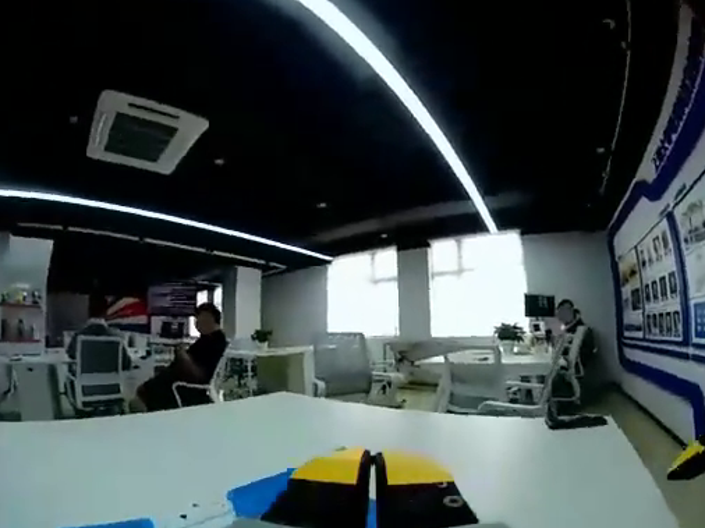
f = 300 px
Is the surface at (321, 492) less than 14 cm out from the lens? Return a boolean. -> true
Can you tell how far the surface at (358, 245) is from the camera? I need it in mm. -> 5483
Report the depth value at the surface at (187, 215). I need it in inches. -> 140.6
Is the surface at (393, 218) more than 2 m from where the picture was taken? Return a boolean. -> true
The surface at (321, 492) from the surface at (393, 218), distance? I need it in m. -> 4.372
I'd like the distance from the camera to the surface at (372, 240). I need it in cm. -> 524.6
